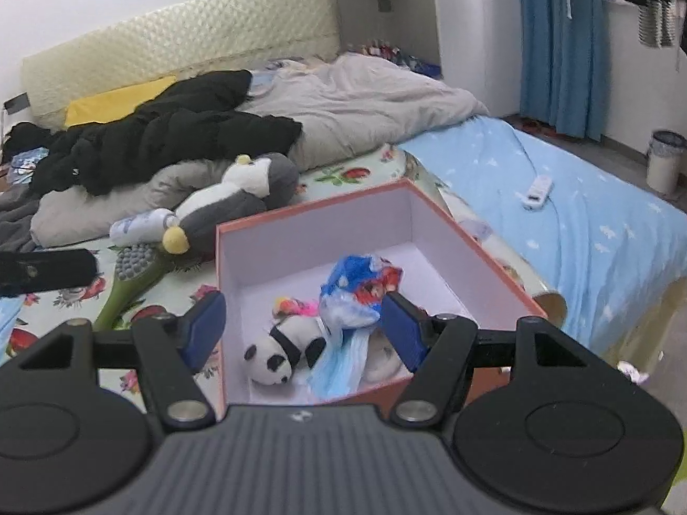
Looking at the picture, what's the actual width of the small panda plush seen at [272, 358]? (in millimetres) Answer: Approximately 54 mm.
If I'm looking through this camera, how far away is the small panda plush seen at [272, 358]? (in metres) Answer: 0.419 m or so.
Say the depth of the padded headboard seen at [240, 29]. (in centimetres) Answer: Close to 199.1 cm.
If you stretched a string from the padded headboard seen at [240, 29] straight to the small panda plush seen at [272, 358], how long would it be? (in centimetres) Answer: Around 197.5 cm, point to point.
